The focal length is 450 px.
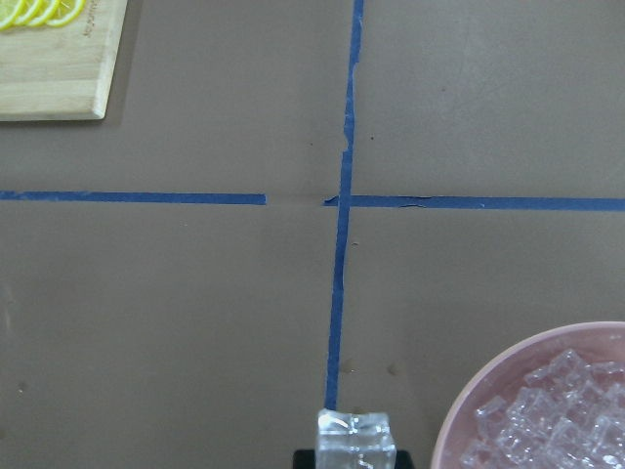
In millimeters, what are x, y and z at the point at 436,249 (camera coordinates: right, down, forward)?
(100, 14, 370)

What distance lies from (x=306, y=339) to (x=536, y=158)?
24.0 cm

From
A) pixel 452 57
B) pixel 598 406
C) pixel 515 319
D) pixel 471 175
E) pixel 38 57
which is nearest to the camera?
pixel 598 406

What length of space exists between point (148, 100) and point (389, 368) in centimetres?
35.0

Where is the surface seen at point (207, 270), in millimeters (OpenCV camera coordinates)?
(-96, 34, 409)

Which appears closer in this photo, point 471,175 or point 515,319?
point 515,319

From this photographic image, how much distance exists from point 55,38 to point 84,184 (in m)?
0.169

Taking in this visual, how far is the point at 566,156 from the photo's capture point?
0.363 m

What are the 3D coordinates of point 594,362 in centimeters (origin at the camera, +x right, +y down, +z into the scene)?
(18.1, 8.3, 29.1)

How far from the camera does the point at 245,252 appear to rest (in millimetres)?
405

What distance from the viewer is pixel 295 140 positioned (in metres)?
0.417

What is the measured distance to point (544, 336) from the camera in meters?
0.251

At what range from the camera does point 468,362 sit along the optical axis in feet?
1.136

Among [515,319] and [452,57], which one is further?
[452,57]

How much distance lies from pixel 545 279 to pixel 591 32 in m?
0.215

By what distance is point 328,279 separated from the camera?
383mm

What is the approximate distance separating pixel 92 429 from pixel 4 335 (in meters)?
0.135

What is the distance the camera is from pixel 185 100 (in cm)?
45.3

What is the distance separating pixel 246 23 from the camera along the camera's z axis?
45.6 centimetres

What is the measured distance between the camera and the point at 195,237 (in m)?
0.418

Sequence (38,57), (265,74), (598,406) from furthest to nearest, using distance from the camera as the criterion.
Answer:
(38,57), (265,74), (598,406)

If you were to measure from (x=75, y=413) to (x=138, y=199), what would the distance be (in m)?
0.204

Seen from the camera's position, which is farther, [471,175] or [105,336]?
[105,336]
